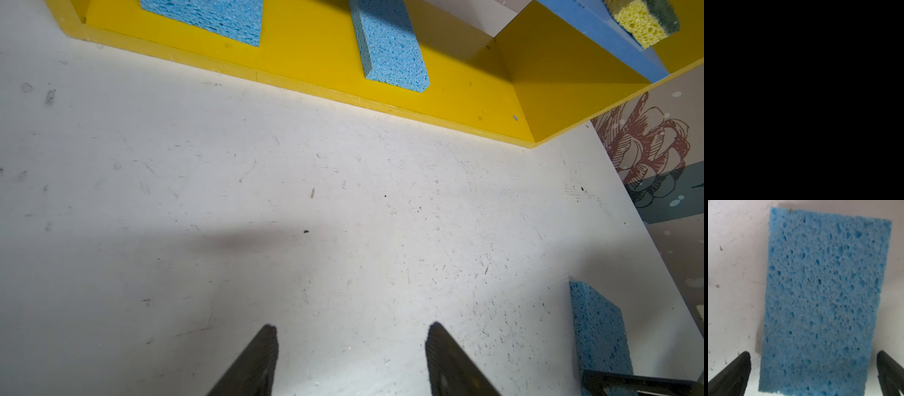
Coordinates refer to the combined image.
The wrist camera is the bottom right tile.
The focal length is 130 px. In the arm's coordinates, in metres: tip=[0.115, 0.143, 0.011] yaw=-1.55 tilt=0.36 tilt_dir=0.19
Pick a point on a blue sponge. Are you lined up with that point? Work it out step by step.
Blue sponge: at (821, 300)
Going straight down, the gripper lands at: (814, 358)
Error right in the image ≈ 0.005 m
Error up in the image ≈ 0.042 m
Image right, in the arm's axes = (cos(yaw), sin(yaw)) = (cos(-1.55), sin(-1.55)) = (0.021, -1.000)
Image up, in the arm's axes = (-sin(yaw), cos(yaw)) = (1.000, 0.021)
Move = error right × image right + error up × image up = 0.005 × (0.021, -1.000) + 0.042 × (1.000, 0.021) = (0.042, -0.004) m
Goal = tip + move = (0.115, 0.143) + (0.042, -0.004) = (0.157, 0.139) m
Length of the move = √(0.042² + (-0.004)²) = 0.042 m
Lined up (within 0.02 m)? 0.042 ≥ 0.02, so no
